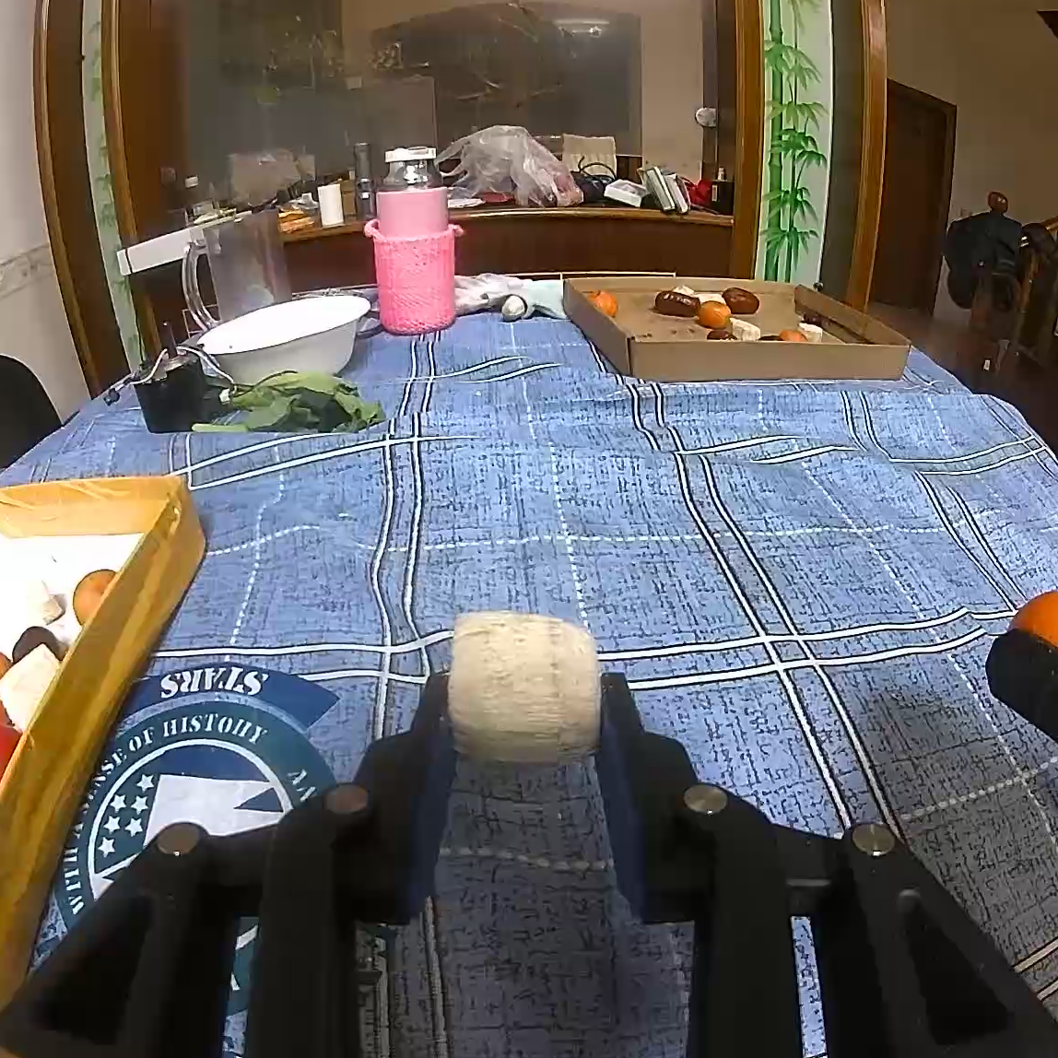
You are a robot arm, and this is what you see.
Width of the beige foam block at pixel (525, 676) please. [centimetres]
2.9 cm.

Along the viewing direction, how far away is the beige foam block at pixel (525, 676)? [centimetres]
10.7 cm.

